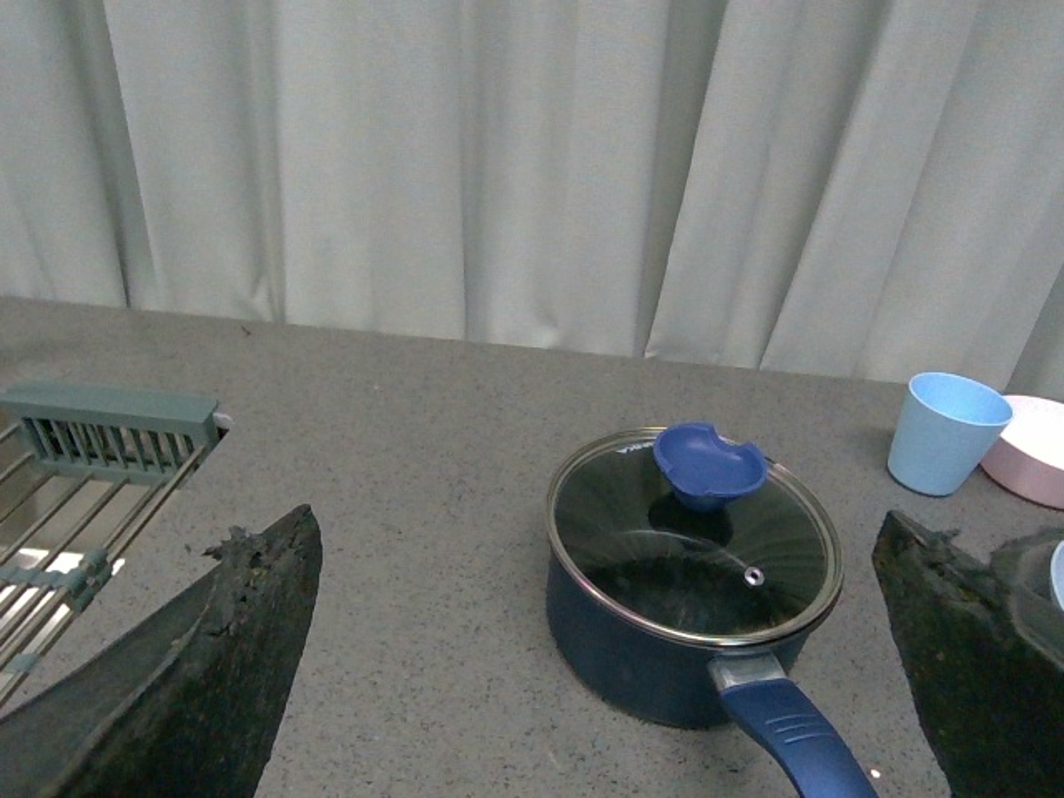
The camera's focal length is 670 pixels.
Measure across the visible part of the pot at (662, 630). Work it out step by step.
Actual span ~ 15.5 cm
Opposite edges: (556, 640), (835, 601)
Span in pixels = sqrt((835 - 556)**2 + (640 - 601)**2) = 282 px
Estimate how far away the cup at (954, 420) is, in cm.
57.6
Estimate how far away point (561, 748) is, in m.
0.36
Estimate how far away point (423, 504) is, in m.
0.51
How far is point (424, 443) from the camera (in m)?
0.58
